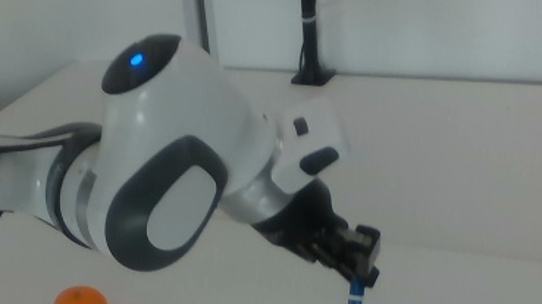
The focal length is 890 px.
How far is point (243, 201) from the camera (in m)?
0.74
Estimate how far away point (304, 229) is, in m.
0.79
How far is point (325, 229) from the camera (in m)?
0.80
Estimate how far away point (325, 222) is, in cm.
79.5
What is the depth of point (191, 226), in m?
0.69
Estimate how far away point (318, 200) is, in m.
0.79
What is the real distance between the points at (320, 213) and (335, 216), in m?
0.02
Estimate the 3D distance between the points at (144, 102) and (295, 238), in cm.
21.1
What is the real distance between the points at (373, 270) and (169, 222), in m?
0.29
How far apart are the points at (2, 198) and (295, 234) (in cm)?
25.6
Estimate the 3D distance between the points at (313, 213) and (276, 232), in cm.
3.6
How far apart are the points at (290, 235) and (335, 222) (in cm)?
4.6
